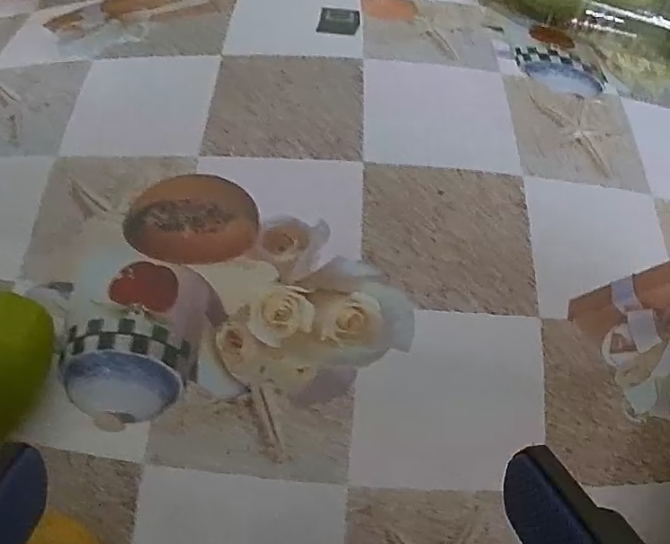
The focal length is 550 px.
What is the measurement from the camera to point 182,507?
159 millimetres

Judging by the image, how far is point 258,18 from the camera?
0.862ft

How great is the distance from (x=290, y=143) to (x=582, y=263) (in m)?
0.128

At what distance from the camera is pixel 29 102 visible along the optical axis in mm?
235

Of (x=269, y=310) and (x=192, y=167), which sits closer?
(x=269, y=310)

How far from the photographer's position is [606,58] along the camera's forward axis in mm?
263

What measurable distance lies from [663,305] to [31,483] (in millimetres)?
223

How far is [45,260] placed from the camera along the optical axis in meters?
0.197

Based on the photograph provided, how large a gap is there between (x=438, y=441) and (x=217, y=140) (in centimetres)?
14.7

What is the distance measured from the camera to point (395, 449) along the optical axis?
17.1cm

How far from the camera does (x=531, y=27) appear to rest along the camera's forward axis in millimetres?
271

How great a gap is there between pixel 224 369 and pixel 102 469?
5.4 centimetres

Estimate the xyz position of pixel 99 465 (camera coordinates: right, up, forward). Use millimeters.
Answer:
(-77, -65, 164)

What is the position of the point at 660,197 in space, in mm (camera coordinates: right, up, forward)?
(151, 34, 222)

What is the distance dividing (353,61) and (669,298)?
17.6 cm

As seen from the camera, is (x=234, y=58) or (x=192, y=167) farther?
(x=234, y=58)

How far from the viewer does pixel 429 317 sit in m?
0.192

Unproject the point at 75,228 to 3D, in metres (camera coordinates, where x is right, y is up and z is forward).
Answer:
(-0.103, 0.018, 0.203)

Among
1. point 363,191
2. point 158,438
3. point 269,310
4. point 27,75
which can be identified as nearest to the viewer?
point 158,438

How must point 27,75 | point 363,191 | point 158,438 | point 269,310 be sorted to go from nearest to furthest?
point 158,438
point 269,310
point 363,191
point 27,75

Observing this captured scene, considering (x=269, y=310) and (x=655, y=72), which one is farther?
(x=655, y=72)

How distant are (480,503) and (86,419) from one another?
0.135 metres

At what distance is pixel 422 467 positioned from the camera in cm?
16.9
